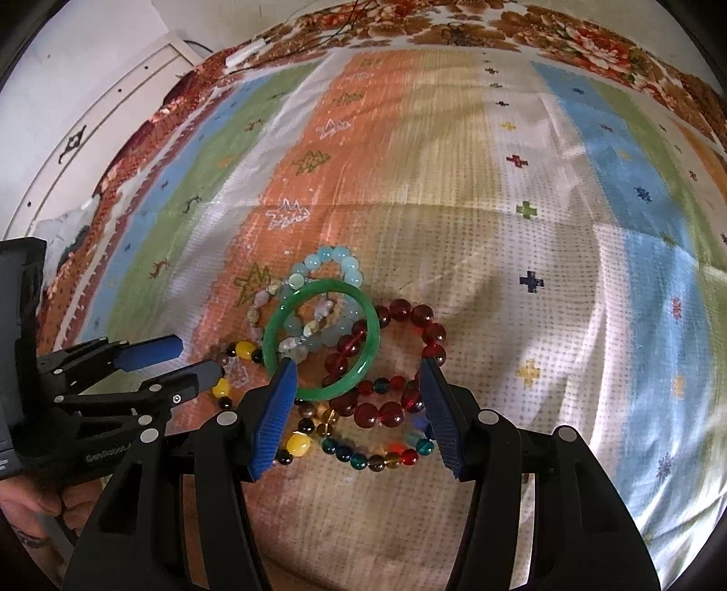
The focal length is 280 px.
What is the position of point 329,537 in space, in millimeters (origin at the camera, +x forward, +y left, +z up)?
(113, 19, -135)

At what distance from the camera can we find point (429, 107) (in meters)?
0.247

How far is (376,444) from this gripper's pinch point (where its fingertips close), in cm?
4.3

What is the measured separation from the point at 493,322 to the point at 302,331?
11.6cm

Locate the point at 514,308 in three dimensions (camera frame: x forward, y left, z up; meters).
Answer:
(0.145, -0.088, -0.006)

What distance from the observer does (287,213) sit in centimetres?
22.3

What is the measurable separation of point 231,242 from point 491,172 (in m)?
0.225

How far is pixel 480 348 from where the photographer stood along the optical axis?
0.467 feet

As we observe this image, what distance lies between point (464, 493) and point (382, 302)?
12.1 centimetres

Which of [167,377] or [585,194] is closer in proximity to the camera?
[167,377]

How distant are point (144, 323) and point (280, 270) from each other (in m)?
0.158

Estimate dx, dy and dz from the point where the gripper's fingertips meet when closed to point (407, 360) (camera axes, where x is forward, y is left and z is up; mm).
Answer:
(23, -24, 2)

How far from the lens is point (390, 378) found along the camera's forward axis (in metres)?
0.150

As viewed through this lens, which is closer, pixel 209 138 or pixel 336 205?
pixel 336 205

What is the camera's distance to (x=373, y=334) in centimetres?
14.4

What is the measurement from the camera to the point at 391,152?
0.736 ft

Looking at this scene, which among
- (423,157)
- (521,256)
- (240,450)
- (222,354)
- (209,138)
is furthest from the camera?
(209,138)

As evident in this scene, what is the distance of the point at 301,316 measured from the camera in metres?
0.181

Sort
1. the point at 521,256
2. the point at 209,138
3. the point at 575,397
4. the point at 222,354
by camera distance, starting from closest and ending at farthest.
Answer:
1. the point at 575,397
2. the point at 521,256
3. the point at 222,354
4. the point at 209,138

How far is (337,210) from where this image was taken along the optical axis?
0.210m

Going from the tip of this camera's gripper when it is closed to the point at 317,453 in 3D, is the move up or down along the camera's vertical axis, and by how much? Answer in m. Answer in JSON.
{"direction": "down", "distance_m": 0.052}

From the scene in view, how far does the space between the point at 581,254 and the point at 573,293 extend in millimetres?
32

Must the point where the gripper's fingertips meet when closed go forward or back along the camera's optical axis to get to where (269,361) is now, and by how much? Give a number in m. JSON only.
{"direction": "forward", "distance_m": 0.027}

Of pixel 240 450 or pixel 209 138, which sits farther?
pixel 209 138

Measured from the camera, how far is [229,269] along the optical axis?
211mm

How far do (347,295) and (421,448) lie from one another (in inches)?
3.98

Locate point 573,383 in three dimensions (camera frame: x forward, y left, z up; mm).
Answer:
(118, -118, -48)
